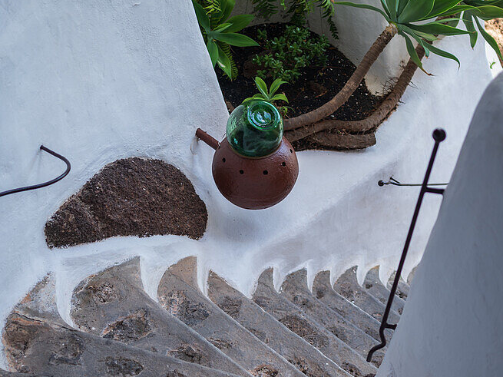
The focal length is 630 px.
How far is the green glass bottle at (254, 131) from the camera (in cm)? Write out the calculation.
Edge pixels: (254, 99), (254, 157)
Physical size ≈ 29.6 cm
Size in the image = 157 − 99 = 58 px
Depth = focal length × physical size ÷ size in the image = 630 × 29.6 ÷ 58 = 321.5 cm
